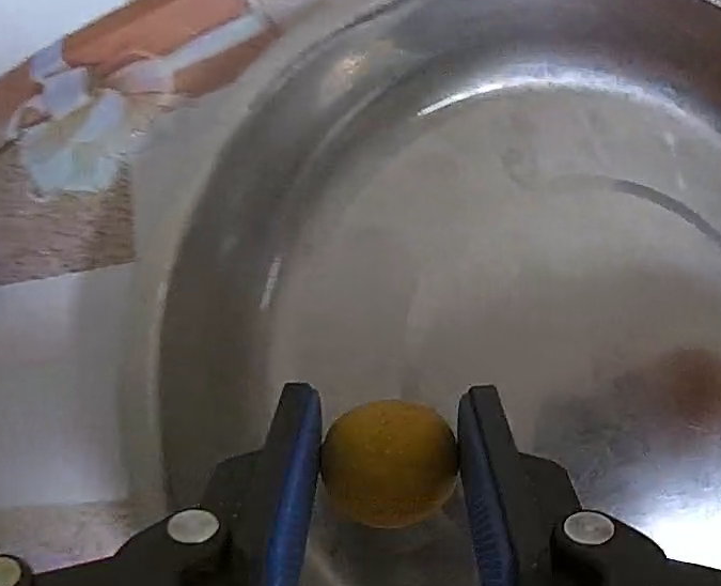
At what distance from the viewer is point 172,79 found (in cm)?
18.4

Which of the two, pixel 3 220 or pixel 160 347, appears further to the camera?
pixel 3 220

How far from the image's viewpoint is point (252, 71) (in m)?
0.151

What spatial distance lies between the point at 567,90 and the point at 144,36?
0.436 feet

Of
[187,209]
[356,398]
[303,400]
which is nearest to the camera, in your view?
[303,400]

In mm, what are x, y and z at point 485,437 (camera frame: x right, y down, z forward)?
(20, 23, 102)

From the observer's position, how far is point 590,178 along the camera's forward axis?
7.06 inches

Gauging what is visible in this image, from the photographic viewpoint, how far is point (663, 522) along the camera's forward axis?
0.155 meters

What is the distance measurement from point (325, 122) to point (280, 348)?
0.058m

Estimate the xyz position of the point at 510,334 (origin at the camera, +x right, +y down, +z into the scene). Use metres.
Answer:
(0.039, 0.011, 0.167)

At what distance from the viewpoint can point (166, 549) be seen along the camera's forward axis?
0.076 meters

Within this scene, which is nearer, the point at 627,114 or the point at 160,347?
the point at 160,347

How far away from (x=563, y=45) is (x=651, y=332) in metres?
0.088

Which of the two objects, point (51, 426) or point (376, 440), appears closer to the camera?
point (376, 440)

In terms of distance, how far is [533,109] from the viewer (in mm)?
183

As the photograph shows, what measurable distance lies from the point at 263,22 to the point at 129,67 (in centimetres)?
4.4

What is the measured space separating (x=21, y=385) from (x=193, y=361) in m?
0.059

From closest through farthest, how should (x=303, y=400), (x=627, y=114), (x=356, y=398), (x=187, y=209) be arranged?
(x=303, y=400) → (x=187, y=209) → (x=356, y=398) → (x=627, y=114)

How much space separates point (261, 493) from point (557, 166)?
132 mm

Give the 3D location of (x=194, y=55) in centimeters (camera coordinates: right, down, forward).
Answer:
(-5.1, -7.2, 18.7)

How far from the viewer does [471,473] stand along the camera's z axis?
0.105 meters

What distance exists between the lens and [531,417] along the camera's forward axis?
16.2cm

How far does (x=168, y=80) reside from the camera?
0.184 meters
